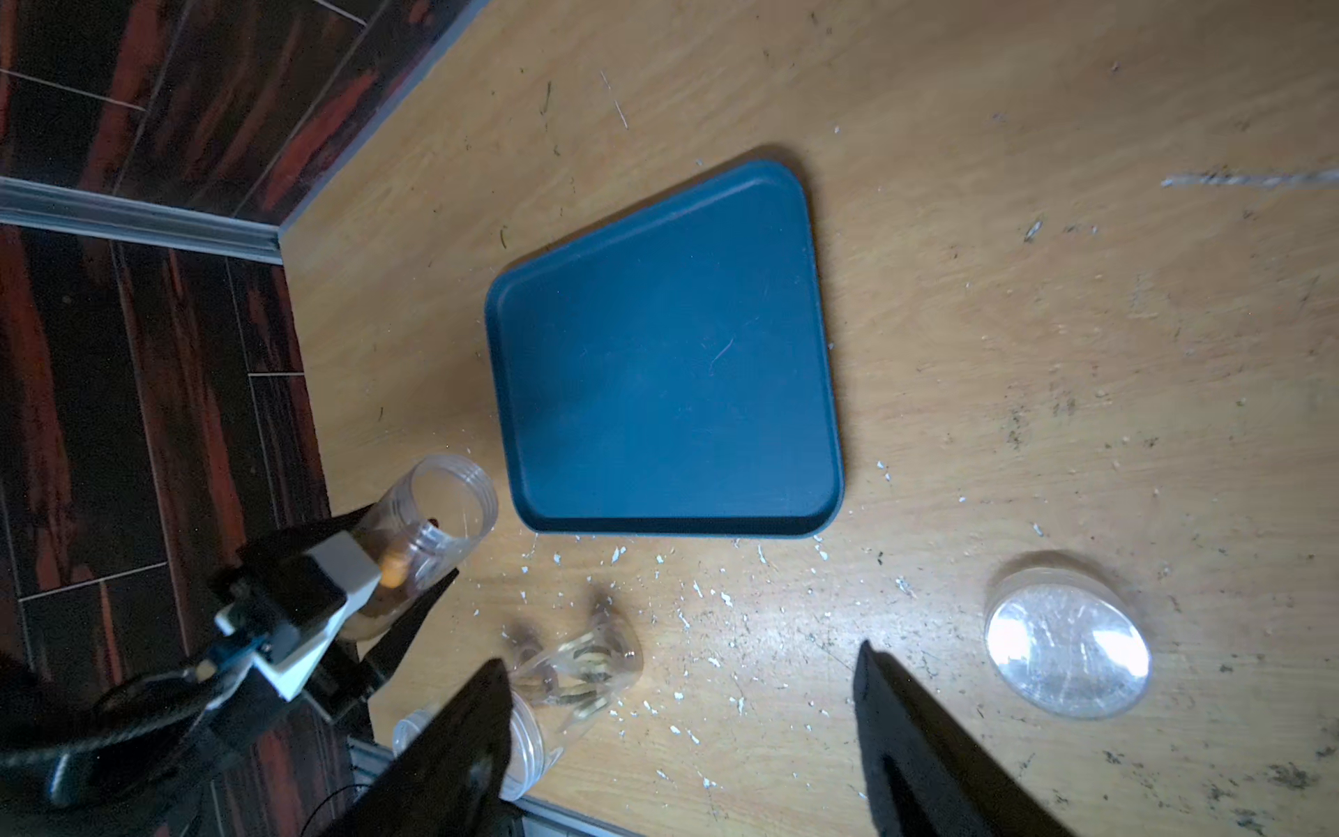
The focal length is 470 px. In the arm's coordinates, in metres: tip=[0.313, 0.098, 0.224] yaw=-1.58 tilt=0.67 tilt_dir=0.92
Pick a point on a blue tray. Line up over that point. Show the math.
Blue tray: pixel (657, 344)
Going straight down, the gripper lands at: (876, 480)
Error right in the image: about -0.153 m
Error up in the image: about 0.078 m
Image right, in the arm's axes = (cos(yaw), sin(yaw)) = (cos(-1.58), sin(-1.58)) = (-0.009, -1.000)
Image up, in the arm's axes = (-sin(yaw), cos(yaw)) = (1.000, -0.009)
Move = error right * image right + error up * image up = -0.153 * (-0.009, -1.000) + 0.078 * (1.000, -0.009) = (0.079, 0.152) m
New position = tip + move = (0.313, 0.098) + (0.079, 0.152) = (0.392, 0.250) m
Length of the move = sqrt(0.079^2 + 0.152^2) = 0.171 m
Lined up already (within 0.02 m)? 0.171 >= 0.02, so no
